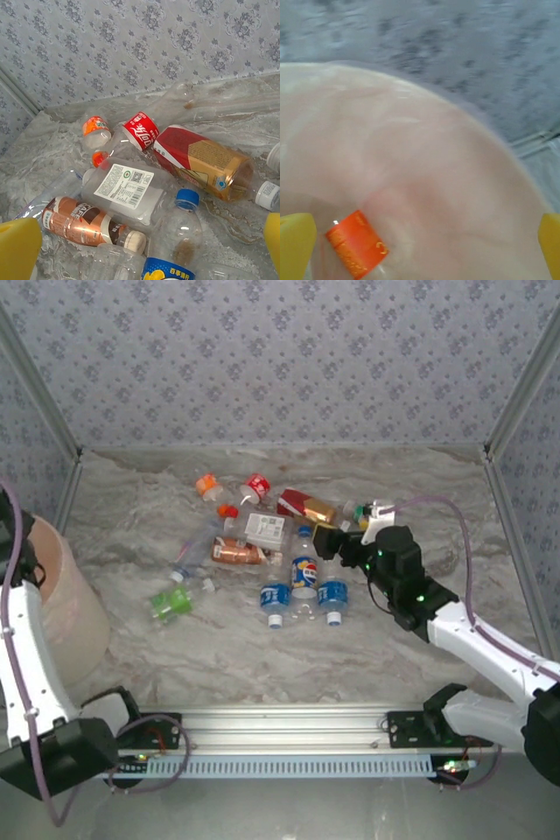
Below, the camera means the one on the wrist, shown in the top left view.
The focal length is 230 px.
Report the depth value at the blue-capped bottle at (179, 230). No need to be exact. 0.31 metres.
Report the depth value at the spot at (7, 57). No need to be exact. 0.71 metres.
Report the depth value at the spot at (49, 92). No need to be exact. 0.77 metres.
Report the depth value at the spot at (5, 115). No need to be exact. 0.77 metres.
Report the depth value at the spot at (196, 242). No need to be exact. 0.29 metres.
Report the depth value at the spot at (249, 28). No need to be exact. 0.42 metres.
